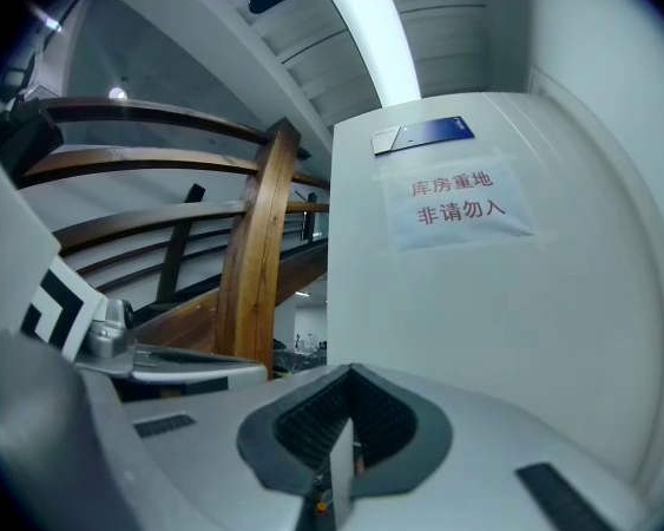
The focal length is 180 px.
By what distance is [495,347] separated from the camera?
0.203m

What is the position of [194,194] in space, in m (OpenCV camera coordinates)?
(-1.417, -0.731, 1.552)

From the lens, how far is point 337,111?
976 mm

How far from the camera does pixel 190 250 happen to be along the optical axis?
1.553 m

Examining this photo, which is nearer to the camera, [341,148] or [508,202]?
[508,202]

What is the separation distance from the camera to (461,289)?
0.853ft

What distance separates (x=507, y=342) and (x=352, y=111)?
138.9cm

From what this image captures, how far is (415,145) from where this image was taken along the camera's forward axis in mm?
393

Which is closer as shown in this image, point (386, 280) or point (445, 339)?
point (445, 339)

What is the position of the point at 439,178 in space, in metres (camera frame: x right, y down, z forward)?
(0.236, -0.199, 0.338)

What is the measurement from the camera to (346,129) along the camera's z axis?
548 mm

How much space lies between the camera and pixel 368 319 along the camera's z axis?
326 mm

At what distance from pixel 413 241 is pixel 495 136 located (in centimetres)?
39.0

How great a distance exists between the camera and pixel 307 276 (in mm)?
1058

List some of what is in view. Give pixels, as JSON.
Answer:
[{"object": "thin flat silver key", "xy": [340, 473]}]

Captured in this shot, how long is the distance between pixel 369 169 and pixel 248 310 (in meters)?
0.543

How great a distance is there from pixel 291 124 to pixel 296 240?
237.6cm

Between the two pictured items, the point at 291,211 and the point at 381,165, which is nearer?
the point at 381,165
